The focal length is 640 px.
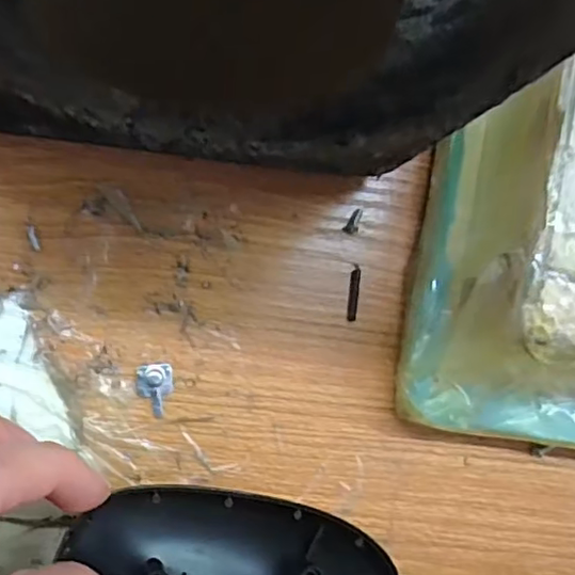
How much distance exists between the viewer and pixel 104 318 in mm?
170

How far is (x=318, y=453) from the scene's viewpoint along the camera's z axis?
18.4cm

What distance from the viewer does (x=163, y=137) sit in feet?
0.584

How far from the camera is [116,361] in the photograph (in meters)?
0.170

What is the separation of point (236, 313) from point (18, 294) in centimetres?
6.0

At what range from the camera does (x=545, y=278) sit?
0.161 metres

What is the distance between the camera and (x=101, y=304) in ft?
0.559

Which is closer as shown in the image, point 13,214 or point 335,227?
point 13,214

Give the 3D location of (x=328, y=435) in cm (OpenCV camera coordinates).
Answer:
(1.1, 4.3, 18.5)

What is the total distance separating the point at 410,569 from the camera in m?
0.189

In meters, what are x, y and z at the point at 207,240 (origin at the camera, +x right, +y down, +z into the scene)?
(-0.023, -0.013, 0.181)

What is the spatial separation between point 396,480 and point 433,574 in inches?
1.19

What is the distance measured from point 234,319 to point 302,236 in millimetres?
31

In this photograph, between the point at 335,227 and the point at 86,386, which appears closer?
the point at 86,386

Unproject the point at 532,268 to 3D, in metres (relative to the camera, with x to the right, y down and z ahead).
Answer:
(0.053, -0.003, 0.161)

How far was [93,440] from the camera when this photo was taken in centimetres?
16.4

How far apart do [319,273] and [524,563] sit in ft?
0.350

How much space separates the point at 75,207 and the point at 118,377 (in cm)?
4.8

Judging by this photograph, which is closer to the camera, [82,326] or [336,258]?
[82,326]

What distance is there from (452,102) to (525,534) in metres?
0.127

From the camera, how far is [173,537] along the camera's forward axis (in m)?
0.165
